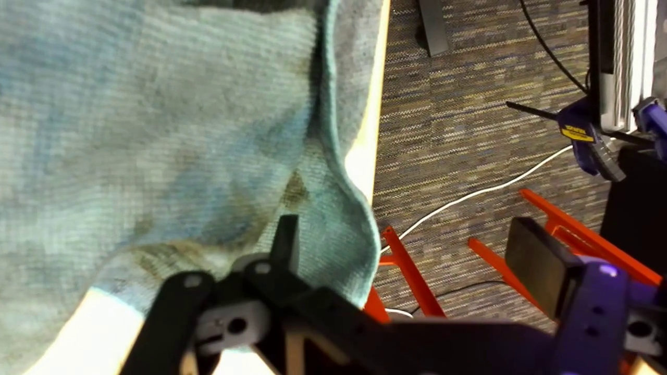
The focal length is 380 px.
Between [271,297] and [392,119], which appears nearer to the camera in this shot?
[271,297]

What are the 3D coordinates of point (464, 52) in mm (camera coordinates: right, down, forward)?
(427, -445, 1256)

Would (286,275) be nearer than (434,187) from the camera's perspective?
Yes

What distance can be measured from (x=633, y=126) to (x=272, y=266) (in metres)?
0.519

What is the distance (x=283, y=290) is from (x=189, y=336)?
26 millimetres

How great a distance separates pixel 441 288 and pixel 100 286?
5.335ft

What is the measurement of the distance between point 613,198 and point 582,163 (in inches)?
51.72

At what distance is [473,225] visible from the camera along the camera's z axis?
155.6 centimetres

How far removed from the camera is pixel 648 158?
1.476 meters

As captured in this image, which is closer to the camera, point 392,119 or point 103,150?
point 103,150

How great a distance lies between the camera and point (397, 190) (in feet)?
4.607

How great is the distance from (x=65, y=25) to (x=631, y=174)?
194.5 centimetres

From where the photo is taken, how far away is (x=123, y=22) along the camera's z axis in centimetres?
7.7

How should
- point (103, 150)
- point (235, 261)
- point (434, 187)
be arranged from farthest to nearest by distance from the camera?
1. point (434, 187)
2. point (235, 261)
3. point (103, 150)

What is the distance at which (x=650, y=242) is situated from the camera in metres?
1.531

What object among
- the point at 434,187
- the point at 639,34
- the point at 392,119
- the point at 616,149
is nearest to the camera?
the point at 639,34

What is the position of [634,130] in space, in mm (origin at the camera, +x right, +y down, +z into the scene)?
(376, -71, 478)

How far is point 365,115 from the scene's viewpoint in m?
0.178

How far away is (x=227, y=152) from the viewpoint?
12.2 cm

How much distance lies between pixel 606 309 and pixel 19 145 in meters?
0.136

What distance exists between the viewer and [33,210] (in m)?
0.088

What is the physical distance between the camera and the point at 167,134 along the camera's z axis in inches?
4.13

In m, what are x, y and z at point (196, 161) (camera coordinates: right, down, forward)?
(-0.041, -0.008, 0.114)
